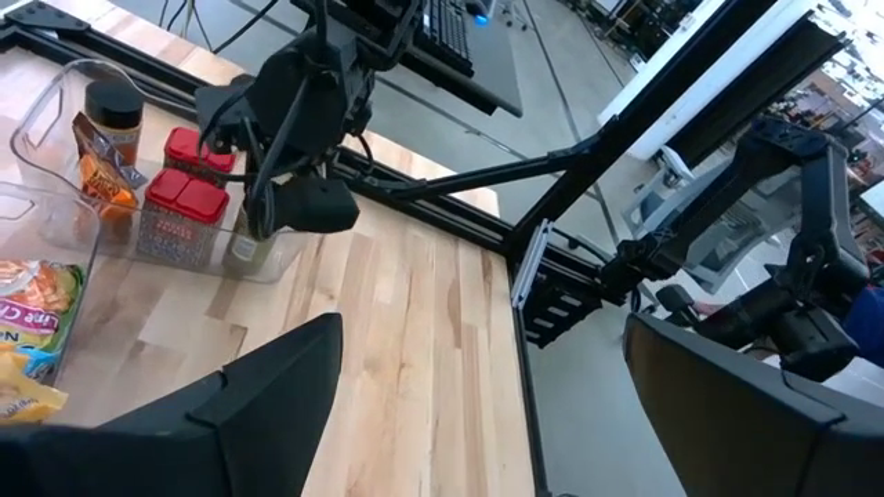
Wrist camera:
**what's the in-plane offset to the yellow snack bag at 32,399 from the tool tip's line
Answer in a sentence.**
To line the gripper up with the yellow snack bag at 32,399, it should move 25.6 centimeters left and 11.7 centimeters down.

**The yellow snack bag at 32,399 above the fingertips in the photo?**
No.

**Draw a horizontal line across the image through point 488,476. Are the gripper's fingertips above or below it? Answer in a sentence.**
In the image, the gripper's fingertips are above point 488,476.

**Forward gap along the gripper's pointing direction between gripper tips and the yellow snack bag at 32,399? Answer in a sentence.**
Looking down the gripper's axis, the fingertips are behind the yellow snack bag at 32,399 by 12.0 centimeters.

